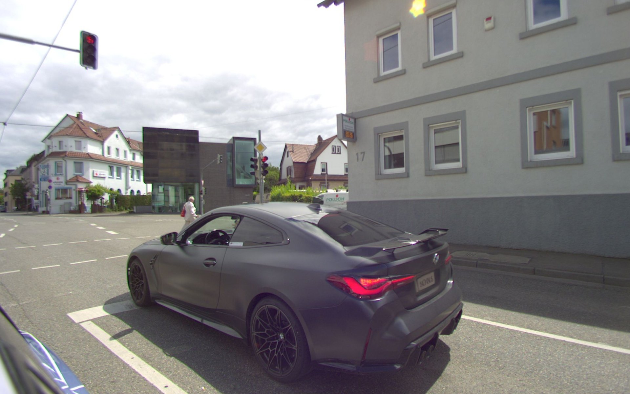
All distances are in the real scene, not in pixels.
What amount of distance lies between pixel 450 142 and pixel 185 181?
33.0 meters

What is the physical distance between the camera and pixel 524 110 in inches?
313

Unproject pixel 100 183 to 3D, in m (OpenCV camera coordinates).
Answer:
(-30.20, -1.75, 47.14)

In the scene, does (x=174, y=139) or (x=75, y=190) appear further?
(x=75, y=190)

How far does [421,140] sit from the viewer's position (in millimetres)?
9651

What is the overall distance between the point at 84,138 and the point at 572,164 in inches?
2094

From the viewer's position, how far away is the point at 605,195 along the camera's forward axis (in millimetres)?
6965

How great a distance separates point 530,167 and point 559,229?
1.50m

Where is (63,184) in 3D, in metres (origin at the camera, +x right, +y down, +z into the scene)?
(-32.68, -1.44, 43.40)

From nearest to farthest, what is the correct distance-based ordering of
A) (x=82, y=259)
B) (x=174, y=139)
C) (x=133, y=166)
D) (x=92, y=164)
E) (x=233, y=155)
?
(x=82, y=259) → (x=174, y=139) → (x=233, y=155) → (x=92, y=164) → (x=133, y=166)

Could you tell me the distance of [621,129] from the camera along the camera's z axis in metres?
6.84

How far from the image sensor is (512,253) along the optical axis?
7787 mm

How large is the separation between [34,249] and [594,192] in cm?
1482

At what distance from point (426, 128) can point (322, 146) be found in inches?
1585

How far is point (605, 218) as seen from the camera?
694 centimetres

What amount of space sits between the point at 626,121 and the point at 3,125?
112 ft

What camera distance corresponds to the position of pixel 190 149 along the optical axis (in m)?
39.4

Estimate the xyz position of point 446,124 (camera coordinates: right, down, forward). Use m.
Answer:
(3.87, -1.95, 9.29)

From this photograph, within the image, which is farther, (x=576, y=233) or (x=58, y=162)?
(x=58, y=162)

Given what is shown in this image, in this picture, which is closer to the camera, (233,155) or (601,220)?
(601,220)

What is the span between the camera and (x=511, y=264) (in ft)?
26.3

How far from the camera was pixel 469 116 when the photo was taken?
8.80m

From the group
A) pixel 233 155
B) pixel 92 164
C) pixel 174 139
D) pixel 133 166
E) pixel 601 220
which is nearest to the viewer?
pixel 601 220
